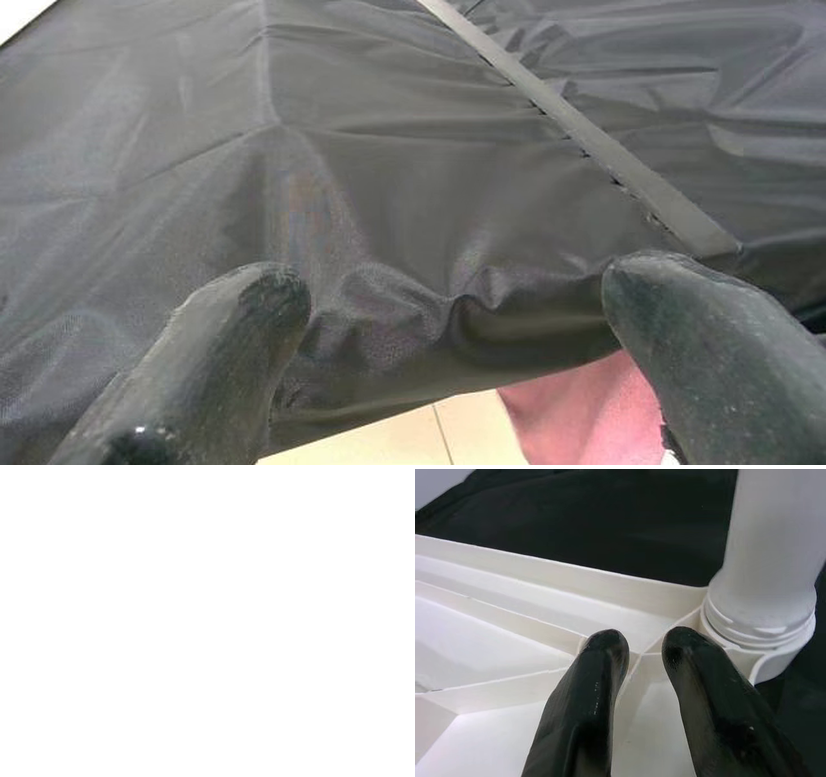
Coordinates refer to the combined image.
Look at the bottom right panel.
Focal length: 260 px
Between pixel (581,589) and pixel (760,535), the object deeper in the scene is pixel (581,589).
From the camera's viewpoint, the closer of pixel (599,603) and pixel (807,583) is pixel (807,583).
Measured from the camera, pixel (454,482) is 428 mm away.
The depth at pixel (793,506) is 88 mm.
By my estimate, pixel (745,552) is 107 mm from the camera.
In the real scene, pixel (793,506) and pixel (807,583) are separated by 36 mm, point to point.
